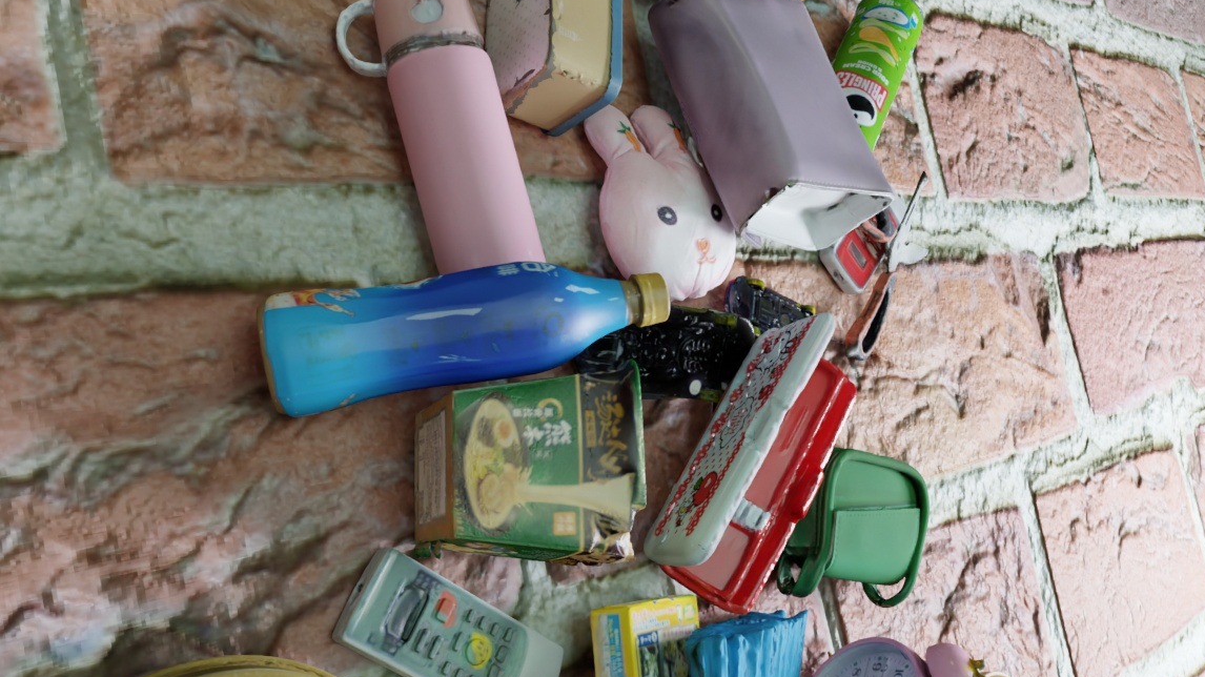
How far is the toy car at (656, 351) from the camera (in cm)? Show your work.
Edge pixels: (580, 353), (745, 358)
Physical size: about 11.6 cm
Size in the image = sqrt((745 - 580)^2 + (358 - 353)^2) = 165 px
Focal length: about 960 px
Distance = focal length * physical size / size in the image = 960 * 11.6 / 165 = 67.5 cm
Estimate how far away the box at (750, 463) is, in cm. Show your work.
Edge pixels: (833, 317), (684, 587)
Physical size: about 21.1 cm
Size in the image = sqrt((833 - 684)^2 + (587 - 317)^2) = 308 px
Distance = focal length * physical size / size in the image = 960 * 21.1 / 308 = 65.8 cm
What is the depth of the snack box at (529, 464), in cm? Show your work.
Edge pixels: (414, 463), (645, 463)
Physical size: about 13.2 cm
Size in the image = 645 - 414 = 231 px
Distance = focal length * physical size / size in the image = 960 * 13.2 / 231 = 54.9 cm
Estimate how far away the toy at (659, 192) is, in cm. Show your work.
Edge pixels: (607, 106), (701, 297)
Physical size: about 15.7 cm
Size in the image = sqrt((701 - 607)^2 + (297 - 106)^2) = 213 px
Distance = focal length * physical size / size in the image = 960 * 15.7 / 213 = 70.8 cm
